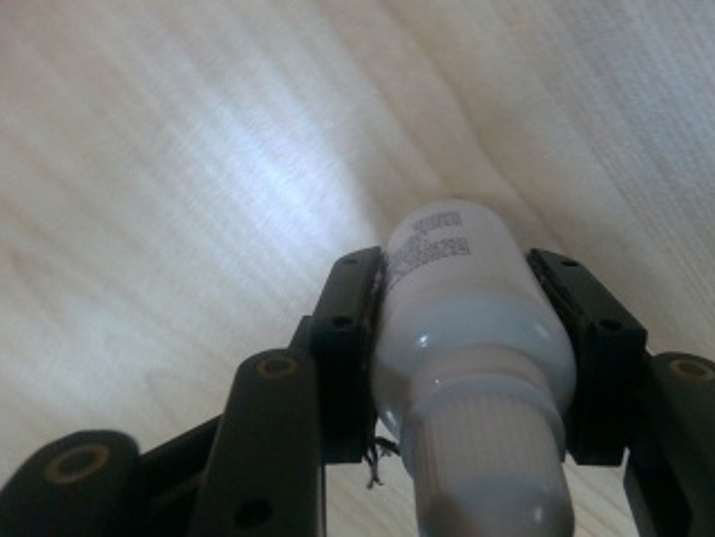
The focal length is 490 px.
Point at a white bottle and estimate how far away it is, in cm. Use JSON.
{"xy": [474, 354], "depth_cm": 6.9}
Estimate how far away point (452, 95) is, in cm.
11.1
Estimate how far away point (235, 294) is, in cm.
13.0
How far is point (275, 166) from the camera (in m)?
0.117
